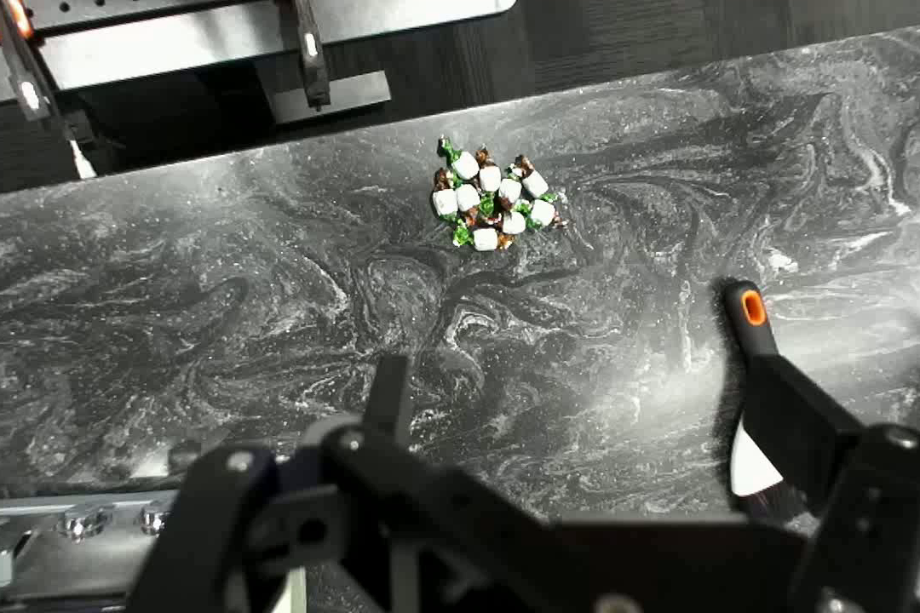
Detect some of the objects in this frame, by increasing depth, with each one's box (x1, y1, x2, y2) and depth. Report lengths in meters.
- wrapped candy: [432, 169, 457, 221]; 0.580 m
- wrapped candy: [439, 137, 480, 180]; 0.587 m
- wrapped candy: [455, 183, 480, 212]; 0.589 m
- wrapped candy: [475, 147, 502, 192]; 0.591 m
- wrapped candy: [472, 227, 498, 251]; 0.594 m
- wrapped candy: [515, 155, 549, 198]; 0.600 m
- wrapped candy: [498, 178, 522, 202]; 0.601 m
- wrapped candy: [502, 210, 526, 235]; 0.602 m
- wrapped candy: [529, 199, 556, 227]; 0.606 m
- black brush: [722, 281, 806, 522]; 0.731 m

